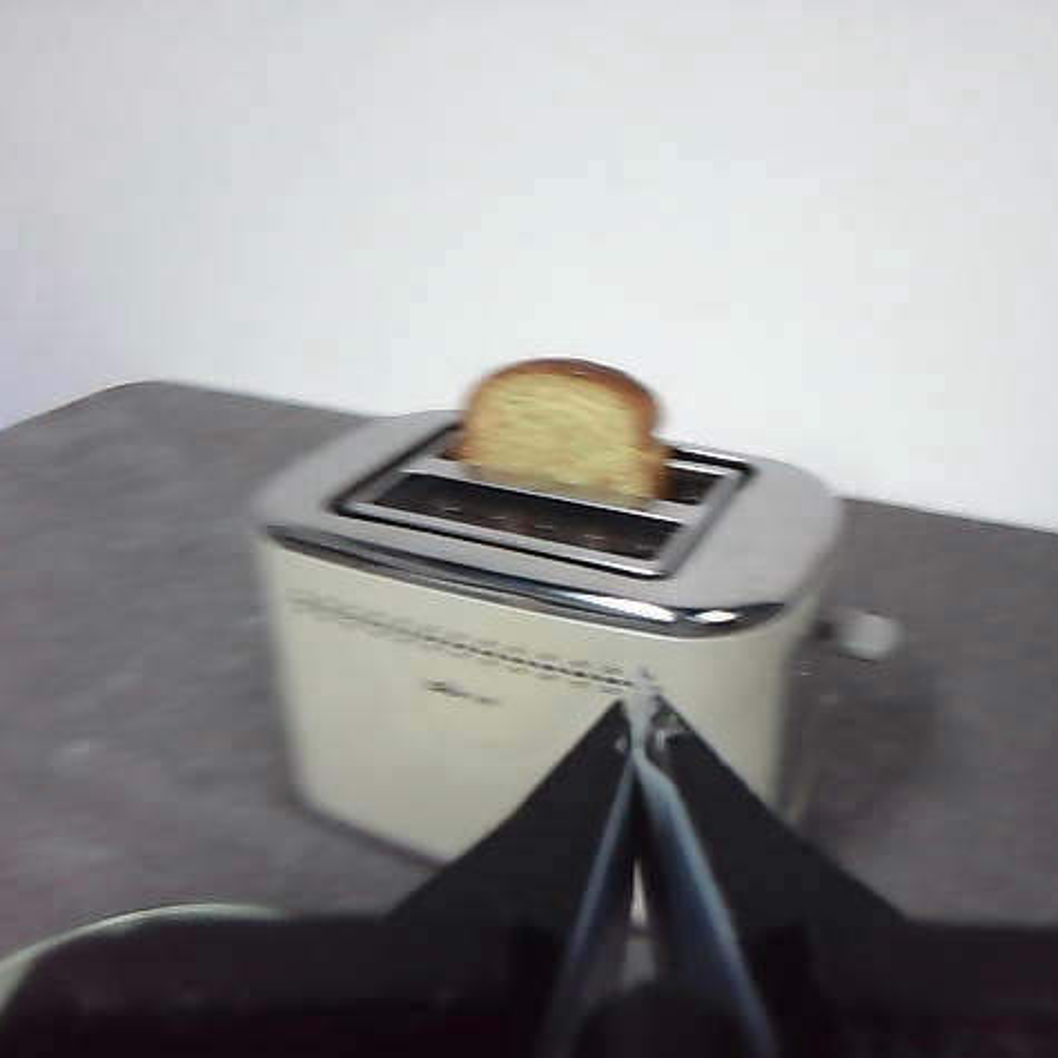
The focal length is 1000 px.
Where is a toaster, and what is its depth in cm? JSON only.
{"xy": [462, 618], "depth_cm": 39.2}
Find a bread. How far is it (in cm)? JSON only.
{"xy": [546, 422], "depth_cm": 44.7}
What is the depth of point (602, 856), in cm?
9.2
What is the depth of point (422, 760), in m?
0.442
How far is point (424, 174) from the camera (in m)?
0.843
